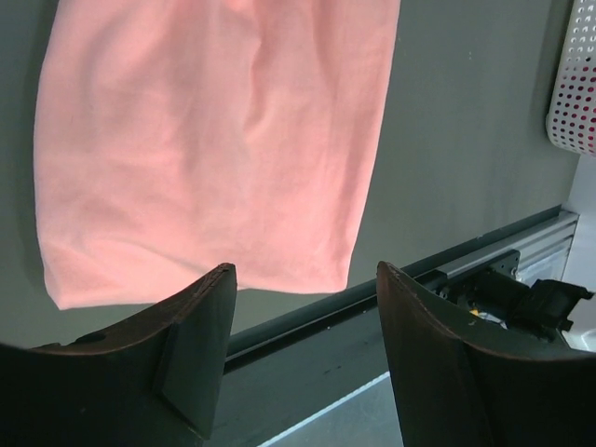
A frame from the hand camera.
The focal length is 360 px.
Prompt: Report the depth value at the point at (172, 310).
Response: 9.4 cm

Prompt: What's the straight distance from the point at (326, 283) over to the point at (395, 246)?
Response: 13.5 cm

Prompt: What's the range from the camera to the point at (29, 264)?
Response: 23.5 cm

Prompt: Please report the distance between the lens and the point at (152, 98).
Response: 23.2 cm

